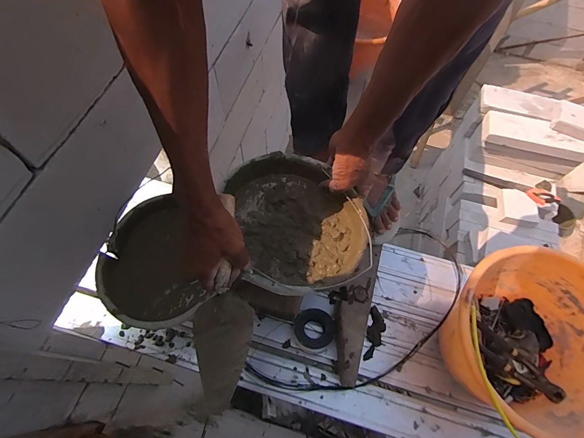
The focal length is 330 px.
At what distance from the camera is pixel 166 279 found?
612 millimetres

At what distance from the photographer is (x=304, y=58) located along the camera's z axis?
1.803 ft

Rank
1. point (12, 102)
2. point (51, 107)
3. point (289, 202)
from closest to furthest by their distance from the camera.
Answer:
point (12, 102), point (51, 107), point (289, 202)

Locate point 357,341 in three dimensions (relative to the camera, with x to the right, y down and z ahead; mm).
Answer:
(125, 235, 631)

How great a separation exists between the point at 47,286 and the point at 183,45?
1.350 ft

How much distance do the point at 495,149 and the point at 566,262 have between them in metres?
1.851

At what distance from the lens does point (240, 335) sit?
46.3 centimetres

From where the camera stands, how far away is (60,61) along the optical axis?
0.437 metres

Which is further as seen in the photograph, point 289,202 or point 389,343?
point 389,343

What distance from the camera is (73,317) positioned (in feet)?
2.278

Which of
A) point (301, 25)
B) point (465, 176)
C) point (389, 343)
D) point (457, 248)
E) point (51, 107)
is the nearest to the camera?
point (51, 107)

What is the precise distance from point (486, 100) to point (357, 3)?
6.482 feet

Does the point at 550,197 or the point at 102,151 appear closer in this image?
the point at 102,151

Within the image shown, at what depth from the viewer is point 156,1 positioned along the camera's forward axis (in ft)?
0.918

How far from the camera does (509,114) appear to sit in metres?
1.996

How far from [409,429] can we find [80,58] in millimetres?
839

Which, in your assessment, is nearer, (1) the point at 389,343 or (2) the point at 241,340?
(2) the point at 241,340

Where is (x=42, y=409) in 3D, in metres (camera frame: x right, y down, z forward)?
(-0.435, 0.332, 0.572)

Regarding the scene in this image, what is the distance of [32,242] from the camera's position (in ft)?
1.468

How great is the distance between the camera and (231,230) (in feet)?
1.382

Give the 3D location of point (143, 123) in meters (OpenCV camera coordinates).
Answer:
(-0.276, -0.178, 0.607)

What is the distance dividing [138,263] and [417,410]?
0.614m

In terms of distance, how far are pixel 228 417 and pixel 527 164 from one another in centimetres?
230.1
